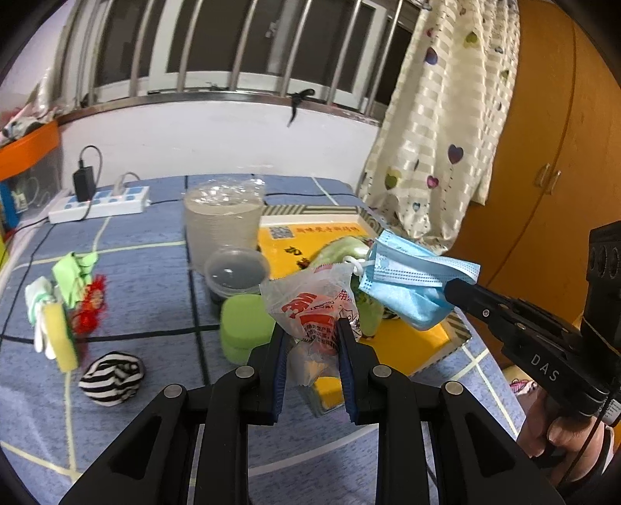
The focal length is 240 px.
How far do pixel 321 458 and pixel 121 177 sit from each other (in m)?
0.57

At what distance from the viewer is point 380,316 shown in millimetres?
248

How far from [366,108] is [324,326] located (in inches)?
30.29

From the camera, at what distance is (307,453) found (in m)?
0.16

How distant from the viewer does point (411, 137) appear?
604mm

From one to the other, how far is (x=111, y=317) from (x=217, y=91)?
591mm

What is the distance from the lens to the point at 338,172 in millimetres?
748

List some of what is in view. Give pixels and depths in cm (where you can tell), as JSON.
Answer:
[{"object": "lidded plastic cup", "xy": [235, 274], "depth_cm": 23.4}, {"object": "yellow sponge", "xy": [63, 335]}, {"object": "crinkled plastic bag", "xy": [310, 307], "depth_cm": 10.5}, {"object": "green sponge", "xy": [245, 326], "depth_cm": 18.8}, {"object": "blue checked tabletop", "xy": [147, 240], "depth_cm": 31.3}]

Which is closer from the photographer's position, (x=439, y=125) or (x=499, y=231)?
(x=439, y=125)

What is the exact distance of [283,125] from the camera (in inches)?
23.12

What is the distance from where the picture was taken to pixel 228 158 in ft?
1.94

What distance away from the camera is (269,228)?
40.6 cm

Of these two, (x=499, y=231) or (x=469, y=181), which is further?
(x=499, y=231)

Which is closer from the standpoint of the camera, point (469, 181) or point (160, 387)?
point (160, 387)

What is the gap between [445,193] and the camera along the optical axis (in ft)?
2.25

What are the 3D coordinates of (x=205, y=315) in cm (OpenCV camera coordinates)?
(-11.9, 5.9, 25.0)

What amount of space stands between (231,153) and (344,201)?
338 millimetres

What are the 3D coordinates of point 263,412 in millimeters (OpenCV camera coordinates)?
(-15, 47, 65)
